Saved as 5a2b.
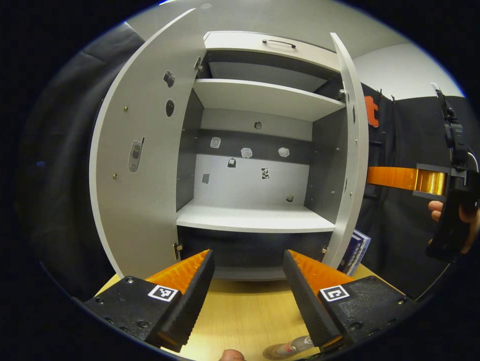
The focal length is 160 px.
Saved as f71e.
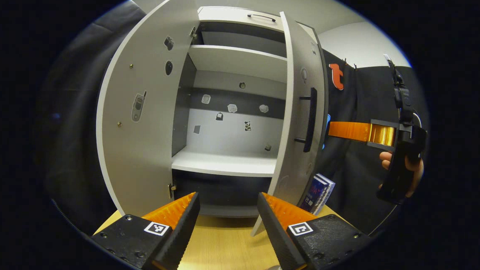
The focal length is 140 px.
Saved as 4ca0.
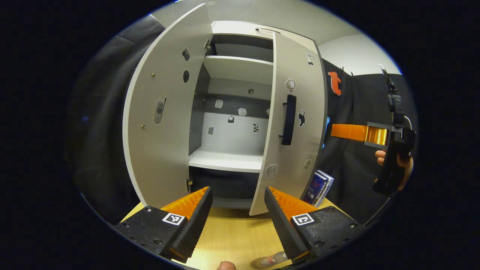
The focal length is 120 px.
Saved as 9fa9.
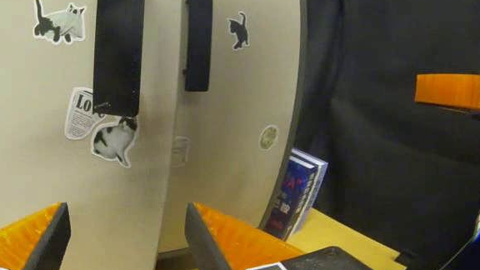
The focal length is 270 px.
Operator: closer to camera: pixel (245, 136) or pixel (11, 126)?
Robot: Pixel (11, 126).
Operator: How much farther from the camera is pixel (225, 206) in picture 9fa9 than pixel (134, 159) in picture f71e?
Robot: 9.7in.
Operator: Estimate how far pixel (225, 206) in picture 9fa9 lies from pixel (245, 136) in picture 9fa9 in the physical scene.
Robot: 5.2in.
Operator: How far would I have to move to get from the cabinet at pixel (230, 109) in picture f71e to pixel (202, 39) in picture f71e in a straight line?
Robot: 17.0in.
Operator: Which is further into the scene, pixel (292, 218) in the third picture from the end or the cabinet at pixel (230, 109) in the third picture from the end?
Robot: The cabinet at pixel (230, 109) in the third picture from the end.
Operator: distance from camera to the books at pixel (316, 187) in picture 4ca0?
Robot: 15.4in.
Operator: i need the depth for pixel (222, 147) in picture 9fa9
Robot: 13.9in.
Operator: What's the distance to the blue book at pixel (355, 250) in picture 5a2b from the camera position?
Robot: 13.7in.
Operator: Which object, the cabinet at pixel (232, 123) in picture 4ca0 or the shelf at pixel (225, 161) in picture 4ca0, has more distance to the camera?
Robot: The cabinet.
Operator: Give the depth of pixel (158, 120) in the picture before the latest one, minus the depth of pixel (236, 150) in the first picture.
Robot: -17.5in.
